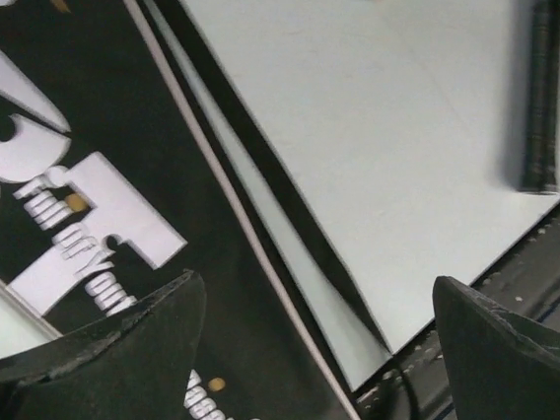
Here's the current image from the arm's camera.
(1) Which side is the black racket handle on compared to the bag at (71, 183) in the image, right or left?
a. right
b. left
Solution: a
(2) Would 97 mm of travel straight ahead put the fingertips further forward than the black racket handle?
a. No
b. Yes
Solution: a
